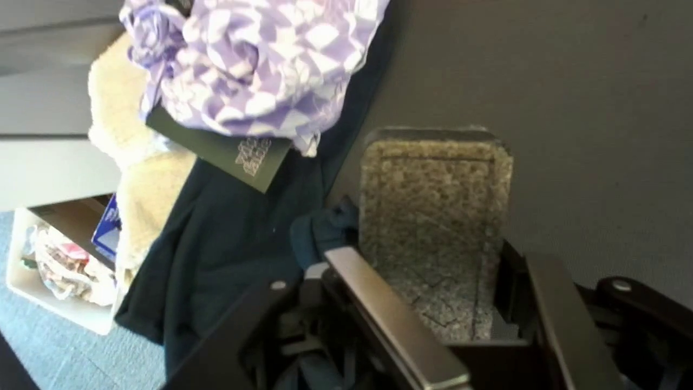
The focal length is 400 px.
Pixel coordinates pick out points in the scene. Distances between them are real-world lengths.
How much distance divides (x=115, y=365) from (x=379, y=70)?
151.4cm

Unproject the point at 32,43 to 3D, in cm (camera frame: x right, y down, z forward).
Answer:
(-24.1, -11.8, 30.3)

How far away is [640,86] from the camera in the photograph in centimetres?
26.2

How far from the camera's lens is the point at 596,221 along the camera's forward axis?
27.7cm

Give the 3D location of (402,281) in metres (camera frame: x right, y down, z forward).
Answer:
(0.019, 0.030, 0.141)

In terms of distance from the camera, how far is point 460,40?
28.6 cm

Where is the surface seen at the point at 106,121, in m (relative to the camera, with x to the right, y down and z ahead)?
(-0.202, -0.063, 0.331)

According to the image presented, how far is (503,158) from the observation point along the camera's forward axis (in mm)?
127

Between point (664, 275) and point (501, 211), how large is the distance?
21.7 centimetres

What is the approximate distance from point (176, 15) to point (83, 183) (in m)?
0.49

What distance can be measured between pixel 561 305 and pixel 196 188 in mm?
263

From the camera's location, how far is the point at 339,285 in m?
0.12

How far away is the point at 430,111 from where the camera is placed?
297 millimetres

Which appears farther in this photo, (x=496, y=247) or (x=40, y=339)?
(x=40, y=339)

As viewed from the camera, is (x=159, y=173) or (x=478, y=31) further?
(x=159, y=173)

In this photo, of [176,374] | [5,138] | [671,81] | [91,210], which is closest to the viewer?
[176,374]

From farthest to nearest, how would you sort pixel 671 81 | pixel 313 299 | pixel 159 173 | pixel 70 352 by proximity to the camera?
pixel 70 352, pixel 159 173, pixel 671 81, pixel 313 299

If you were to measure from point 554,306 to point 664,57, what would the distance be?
0.816 ft

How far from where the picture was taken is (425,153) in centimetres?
12.9

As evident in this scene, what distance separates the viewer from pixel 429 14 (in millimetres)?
288

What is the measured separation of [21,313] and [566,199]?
72.85 inches

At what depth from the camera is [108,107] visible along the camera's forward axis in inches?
13.04
